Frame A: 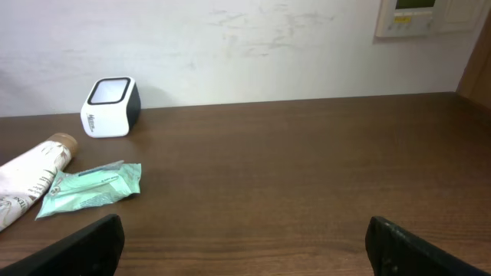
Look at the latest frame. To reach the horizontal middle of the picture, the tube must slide right.
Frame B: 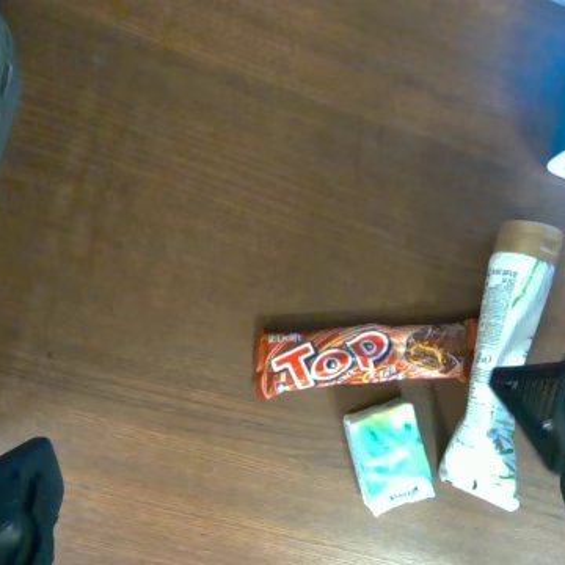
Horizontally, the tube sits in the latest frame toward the right.
